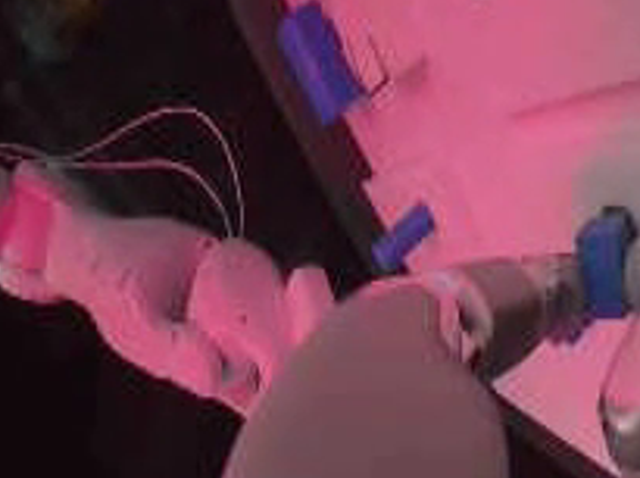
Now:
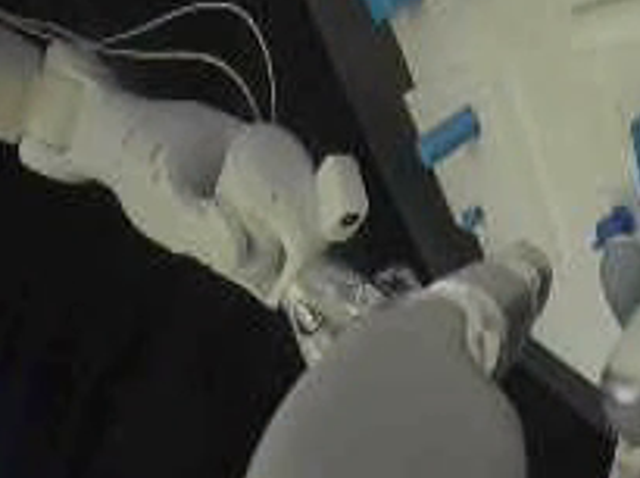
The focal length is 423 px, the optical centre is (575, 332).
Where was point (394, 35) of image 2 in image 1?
[349, 129]
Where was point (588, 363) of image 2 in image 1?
[572, 426]
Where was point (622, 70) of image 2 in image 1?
[560, 178]
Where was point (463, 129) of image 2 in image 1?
[421, 224]
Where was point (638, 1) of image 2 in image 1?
[568, 109]
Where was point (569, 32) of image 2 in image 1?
[506, 138]
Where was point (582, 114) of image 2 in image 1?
[528, 216]
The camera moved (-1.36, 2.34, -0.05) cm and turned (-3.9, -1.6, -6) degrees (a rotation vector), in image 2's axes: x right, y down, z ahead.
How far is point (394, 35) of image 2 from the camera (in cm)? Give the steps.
Match in image 1: (349, 129)
Lens distortion: too large to triangulate
Depth by eye ≈ 30.5 cm
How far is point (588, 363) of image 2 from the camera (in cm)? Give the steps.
Match in image 1: (572, 426)
Lens distortion: too large to triangulate
Depth by eye ≈ 34.6 cm
